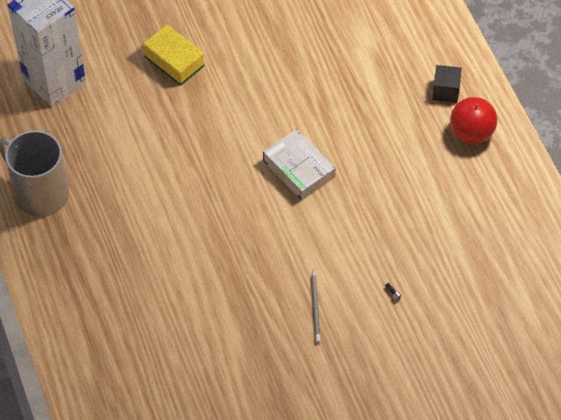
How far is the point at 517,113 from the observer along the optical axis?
271.2cm

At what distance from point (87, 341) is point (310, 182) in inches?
16.63

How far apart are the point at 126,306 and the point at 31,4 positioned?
48.2cm

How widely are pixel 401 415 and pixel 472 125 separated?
484mm

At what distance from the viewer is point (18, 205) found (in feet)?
8.556

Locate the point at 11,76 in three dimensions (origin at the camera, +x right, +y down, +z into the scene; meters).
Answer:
(-0.435, -0.216, 2.744)

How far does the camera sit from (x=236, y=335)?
2.501 meters

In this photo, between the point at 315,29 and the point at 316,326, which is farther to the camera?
the point at 315,29

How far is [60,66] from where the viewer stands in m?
2.650

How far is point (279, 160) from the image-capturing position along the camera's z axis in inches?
103.51

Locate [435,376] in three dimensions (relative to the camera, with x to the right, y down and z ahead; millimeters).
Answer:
(225, 243, 2468)

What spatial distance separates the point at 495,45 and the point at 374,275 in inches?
47.78

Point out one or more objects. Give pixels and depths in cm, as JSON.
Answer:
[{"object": "box", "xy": [299, 164], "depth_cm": 262.6}, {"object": "block", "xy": [446, 83], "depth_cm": 269.1}]

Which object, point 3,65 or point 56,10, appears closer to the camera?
point 56,10

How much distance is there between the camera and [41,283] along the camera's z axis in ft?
8.348

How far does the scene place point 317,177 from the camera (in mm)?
2614

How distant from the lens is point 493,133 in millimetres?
2655
